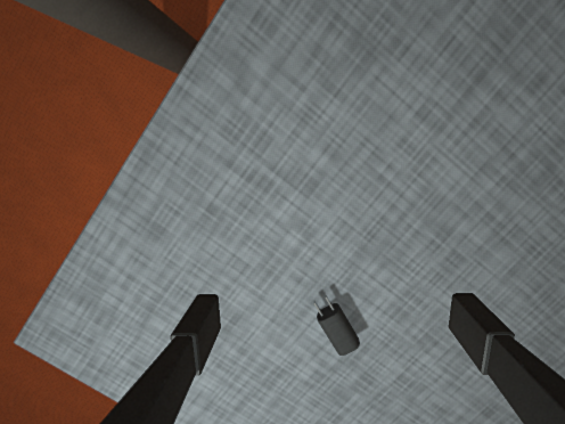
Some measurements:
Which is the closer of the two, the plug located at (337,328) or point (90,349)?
Closer: the plug located at (337,328)
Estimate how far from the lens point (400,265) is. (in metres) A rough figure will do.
Its depth is about 0.33m.
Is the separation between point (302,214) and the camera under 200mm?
No.
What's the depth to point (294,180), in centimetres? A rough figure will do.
Estimated at 32cm.
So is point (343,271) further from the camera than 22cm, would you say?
Yes.
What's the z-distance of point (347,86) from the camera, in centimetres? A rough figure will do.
30cm.
